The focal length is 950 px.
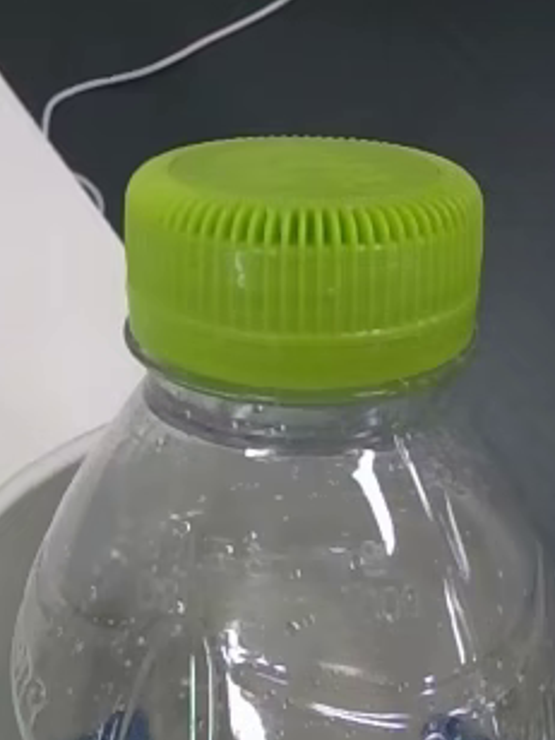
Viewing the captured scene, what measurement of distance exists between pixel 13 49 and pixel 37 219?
3.361 ft

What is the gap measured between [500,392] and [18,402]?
913 mm

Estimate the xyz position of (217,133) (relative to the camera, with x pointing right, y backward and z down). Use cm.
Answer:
(-8.7, -141.9, -34.1)

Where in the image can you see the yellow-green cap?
[306,263]

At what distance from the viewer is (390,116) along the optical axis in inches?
56.35

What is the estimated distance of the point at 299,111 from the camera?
4.697 ft

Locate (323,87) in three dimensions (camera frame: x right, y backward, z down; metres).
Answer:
(0.068, -1.443, -0.413)

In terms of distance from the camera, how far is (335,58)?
145.8cm

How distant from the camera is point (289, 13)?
1479mm

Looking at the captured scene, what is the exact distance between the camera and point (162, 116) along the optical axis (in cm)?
142.5

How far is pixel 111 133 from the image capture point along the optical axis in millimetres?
1416

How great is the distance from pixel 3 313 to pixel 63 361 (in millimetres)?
43

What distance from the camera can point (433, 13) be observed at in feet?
4.875

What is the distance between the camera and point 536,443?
128.7cm
